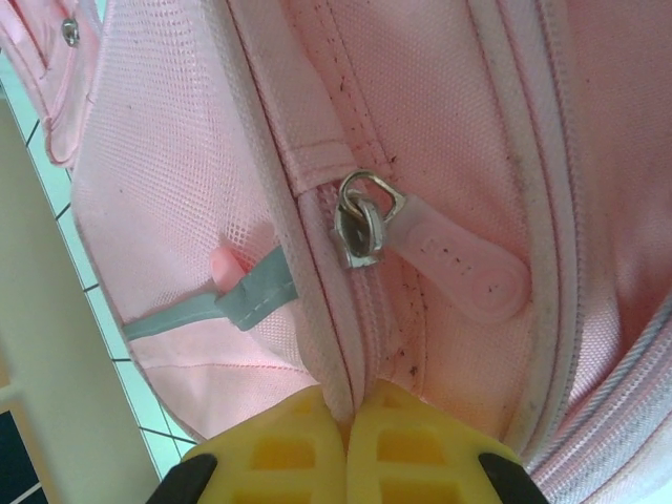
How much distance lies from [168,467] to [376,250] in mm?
578

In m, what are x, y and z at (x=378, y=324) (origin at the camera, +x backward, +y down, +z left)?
(-0.083, 0.014, -0.009)

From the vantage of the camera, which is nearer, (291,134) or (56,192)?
(291,134)

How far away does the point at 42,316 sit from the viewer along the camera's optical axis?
567 mm

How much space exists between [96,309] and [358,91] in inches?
21.94

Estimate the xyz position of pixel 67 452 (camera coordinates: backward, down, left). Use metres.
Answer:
(-0.566, 0.270, 0.370)

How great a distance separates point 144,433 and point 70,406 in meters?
0.12

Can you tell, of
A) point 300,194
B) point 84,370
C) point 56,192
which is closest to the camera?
point 300,194

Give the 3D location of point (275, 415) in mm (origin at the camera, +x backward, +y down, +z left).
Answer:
(-76, 29, 11)

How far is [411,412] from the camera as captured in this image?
76 mm

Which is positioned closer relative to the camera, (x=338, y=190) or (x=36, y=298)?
(x=338, y=190)

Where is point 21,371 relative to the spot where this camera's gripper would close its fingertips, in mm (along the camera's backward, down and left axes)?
(-455, 119, 421)

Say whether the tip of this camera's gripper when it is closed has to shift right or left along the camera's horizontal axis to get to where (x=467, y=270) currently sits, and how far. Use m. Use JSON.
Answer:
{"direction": "right", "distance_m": 0.026}

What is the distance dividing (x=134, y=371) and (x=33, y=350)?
0.17 m

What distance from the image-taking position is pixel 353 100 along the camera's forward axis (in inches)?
3.56

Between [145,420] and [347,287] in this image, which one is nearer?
[347,287]

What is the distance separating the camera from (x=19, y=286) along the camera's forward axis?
557 mm

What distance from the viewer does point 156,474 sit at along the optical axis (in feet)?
1.93

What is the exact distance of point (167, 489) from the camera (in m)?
0.06

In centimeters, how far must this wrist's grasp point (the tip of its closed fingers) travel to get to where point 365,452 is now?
3.0

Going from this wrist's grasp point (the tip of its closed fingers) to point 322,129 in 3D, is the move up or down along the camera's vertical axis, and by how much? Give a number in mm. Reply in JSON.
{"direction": "up", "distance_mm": 60}

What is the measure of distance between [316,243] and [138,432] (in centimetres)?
62.3

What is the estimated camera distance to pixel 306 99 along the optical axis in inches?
3.26

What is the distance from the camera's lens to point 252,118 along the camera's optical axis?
0.08 metres

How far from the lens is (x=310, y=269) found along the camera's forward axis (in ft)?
0.26

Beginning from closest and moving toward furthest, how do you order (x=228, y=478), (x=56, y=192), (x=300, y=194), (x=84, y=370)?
(x=228, y=478), (x=300, y=194), (x=56, y=192), (x=84, y=370)
